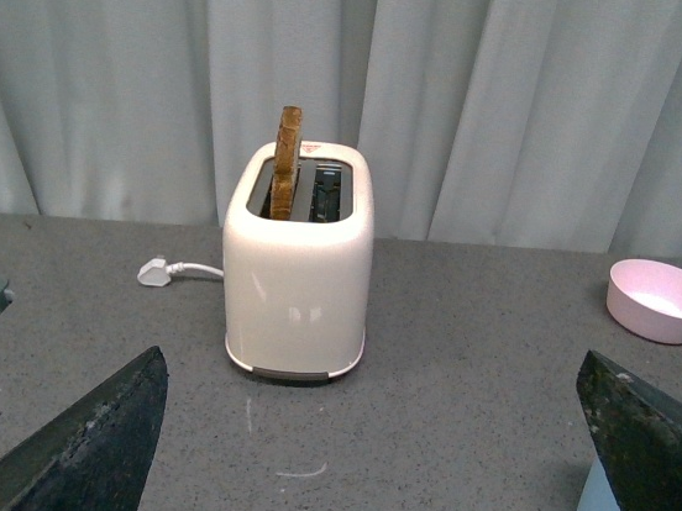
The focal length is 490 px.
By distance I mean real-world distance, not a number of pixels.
**How far is the spot at pixel 51,179 away from the spot at pixel 129,157?**
approximately 13.1 centimetres

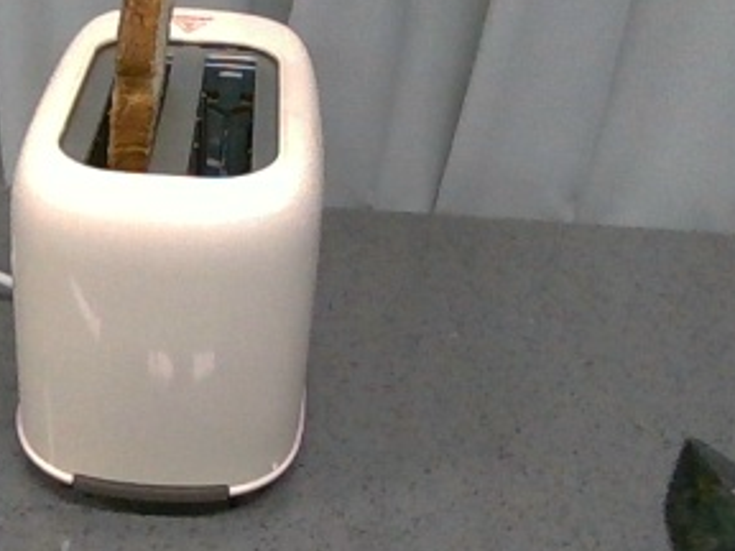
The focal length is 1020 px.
**How far is the spot at pixel 593,376 away from the spot at pixel 394,511?**
approximately 16.7 centimetres

